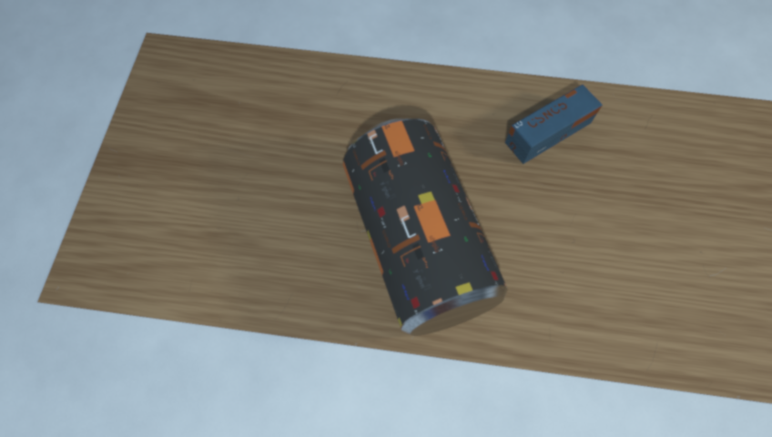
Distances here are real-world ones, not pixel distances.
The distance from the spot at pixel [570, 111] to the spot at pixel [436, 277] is 17 centimeters.
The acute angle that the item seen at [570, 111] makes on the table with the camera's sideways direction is 33 deg.
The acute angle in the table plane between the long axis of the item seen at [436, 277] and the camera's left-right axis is 71 deg.
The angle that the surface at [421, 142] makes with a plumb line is 65 deg.
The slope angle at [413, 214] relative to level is 14 deg.
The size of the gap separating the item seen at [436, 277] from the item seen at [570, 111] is 6 centimeters.
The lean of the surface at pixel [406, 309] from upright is 30 deg.
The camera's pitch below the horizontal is 67 deg.
